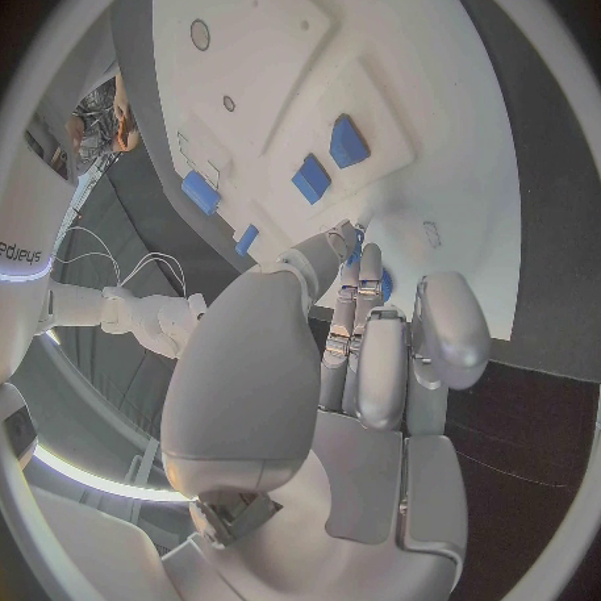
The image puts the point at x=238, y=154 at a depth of 15.8 cm.
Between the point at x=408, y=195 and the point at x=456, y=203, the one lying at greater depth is the point at x=408, y=195.
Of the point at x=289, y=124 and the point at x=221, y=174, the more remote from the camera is the point at x=221, y=174.
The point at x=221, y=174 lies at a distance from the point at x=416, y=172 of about 19.9 cm.
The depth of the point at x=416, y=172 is 8.1 cm.
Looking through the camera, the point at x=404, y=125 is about 6.6 cm away.
